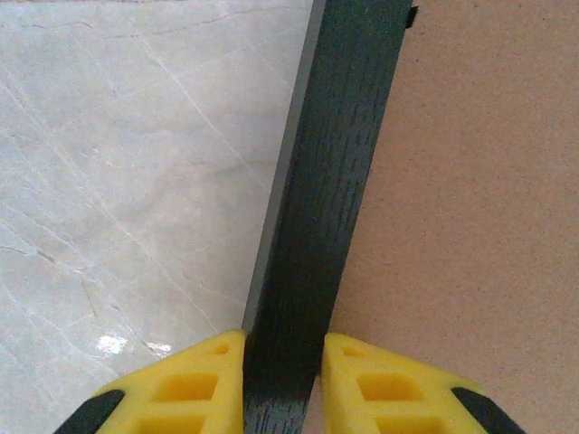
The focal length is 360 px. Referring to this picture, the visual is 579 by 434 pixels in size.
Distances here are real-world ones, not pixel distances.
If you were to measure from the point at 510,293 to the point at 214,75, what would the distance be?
0.13 m

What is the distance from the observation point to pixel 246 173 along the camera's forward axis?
0.332 feet

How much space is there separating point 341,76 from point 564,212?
11.0cm

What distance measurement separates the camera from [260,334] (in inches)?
3.27

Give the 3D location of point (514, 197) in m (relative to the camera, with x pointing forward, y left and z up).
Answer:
(0.126, -0.083, 0.007)

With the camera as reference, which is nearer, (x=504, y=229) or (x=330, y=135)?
(x=330, y=135)

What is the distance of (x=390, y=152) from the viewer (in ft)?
0.37

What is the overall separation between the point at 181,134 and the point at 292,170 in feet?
0.13

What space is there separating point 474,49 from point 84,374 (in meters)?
0.16

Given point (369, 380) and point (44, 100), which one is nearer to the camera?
point (369, 380)

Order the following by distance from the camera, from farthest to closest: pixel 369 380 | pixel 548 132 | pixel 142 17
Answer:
pixel 548 132
pixel 142 17
pixel 369 380

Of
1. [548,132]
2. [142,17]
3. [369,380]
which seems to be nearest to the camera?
[369,380]

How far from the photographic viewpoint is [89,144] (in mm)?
95

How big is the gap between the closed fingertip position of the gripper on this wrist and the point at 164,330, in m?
0.04

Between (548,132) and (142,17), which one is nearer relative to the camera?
(142,17)

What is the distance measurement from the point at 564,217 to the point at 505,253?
2.6 centimetres

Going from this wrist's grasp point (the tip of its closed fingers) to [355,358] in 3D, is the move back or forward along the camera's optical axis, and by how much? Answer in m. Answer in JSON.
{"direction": "back", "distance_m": 0.018}

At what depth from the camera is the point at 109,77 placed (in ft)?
0.30

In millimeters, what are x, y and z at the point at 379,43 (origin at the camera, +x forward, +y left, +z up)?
(79, -21, 39)

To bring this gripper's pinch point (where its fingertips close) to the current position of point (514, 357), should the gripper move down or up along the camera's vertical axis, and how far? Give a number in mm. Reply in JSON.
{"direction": "down", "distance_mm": 20}

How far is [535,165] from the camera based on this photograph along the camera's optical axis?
12.5 cm

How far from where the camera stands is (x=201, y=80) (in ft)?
0.31

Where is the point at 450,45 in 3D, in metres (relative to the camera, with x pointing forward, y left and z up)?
(0.108, -0.051, 0.053)

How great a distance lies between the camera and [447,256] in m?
0.12

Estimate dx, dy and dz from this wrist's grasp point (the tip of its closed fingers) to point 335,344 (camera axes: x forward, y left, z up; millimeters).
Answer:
(-11, -11, 6)

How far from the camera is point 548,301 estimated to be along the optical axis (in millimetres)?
138

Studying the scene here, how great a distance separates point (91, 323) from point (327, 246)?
74mm
